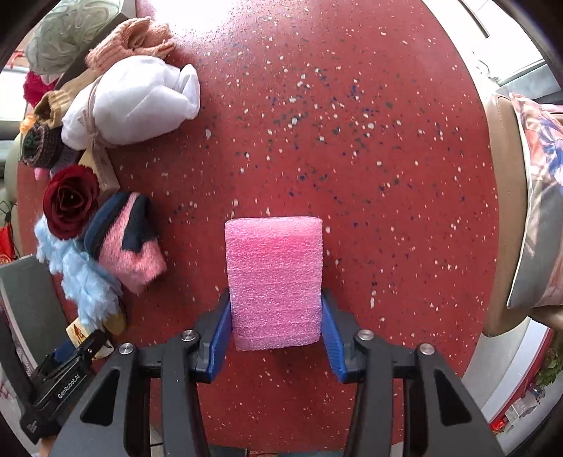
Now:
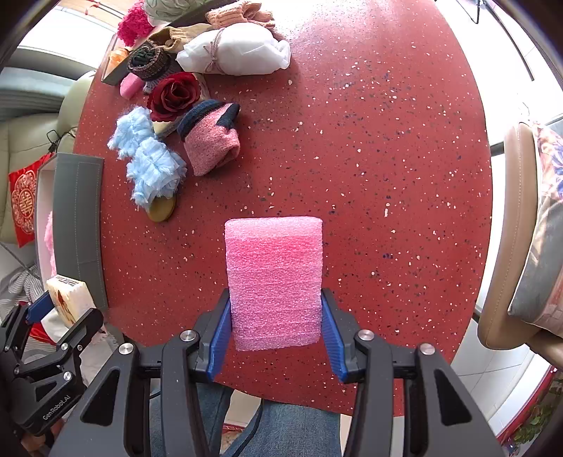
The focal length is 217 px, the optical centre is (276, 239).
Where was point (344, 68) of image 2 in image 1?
[286, 91]
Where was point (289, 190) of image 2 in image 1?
hidden
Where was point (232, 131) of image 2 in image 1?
[146, 249]
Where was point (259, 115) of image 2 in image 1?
[177, 199]
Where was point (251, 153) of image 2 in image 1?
[183, 256]
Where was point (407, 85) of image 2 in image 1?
[386, 100]
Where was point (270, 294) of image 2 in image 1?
moved
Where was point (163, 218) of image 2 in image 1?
[121, 331]
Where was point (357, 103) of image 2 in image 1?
[316, 151]
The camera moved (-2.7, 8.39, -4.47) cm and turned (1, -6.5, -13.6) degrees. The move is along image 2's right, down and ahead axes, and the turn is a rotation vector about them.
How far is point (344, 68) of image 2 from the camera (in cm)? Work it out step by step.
In image 1: (286, 91)
Lens distortion: too large to triangulate
Depth by eye ~ 15.7 cm
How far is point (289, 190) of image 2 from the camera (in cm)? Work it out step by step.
In image 1: hidden, so can't triangulate
Depth by eye ~ 19.0 cm
